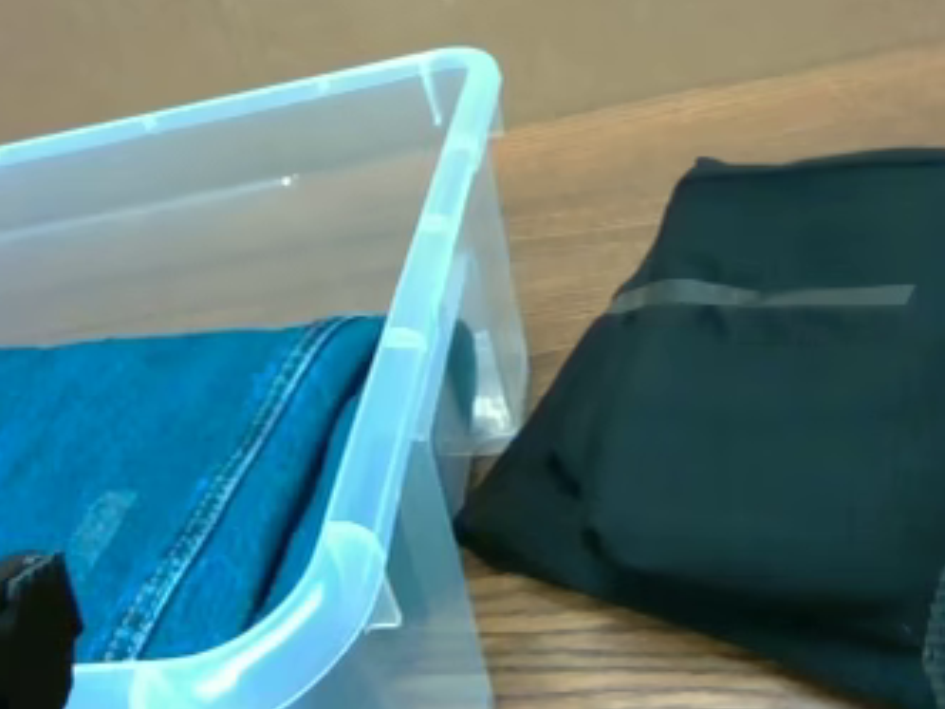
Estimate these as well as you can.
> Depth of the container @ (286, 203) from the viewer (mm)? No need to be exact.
400
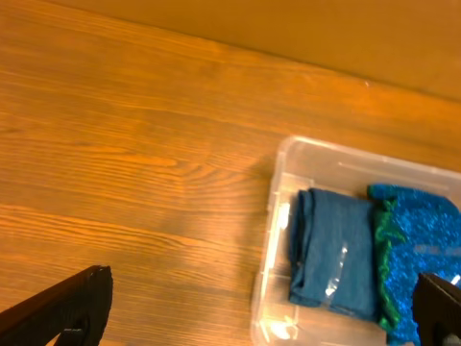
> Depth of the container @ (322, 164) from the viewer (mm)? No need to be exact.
490
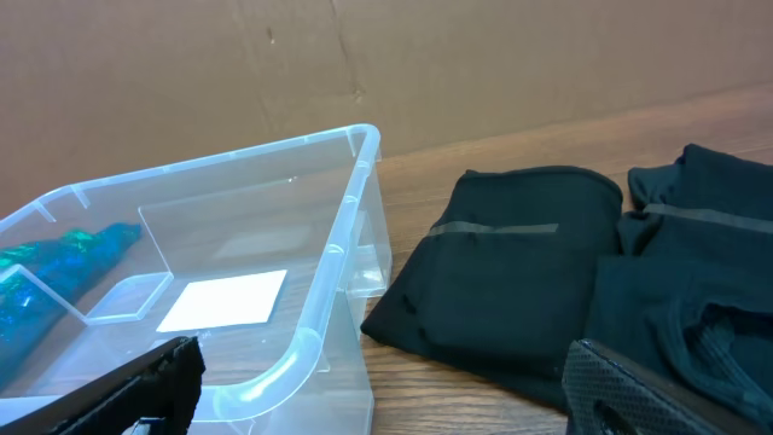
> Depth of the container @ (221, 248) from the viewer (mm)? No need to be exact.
448
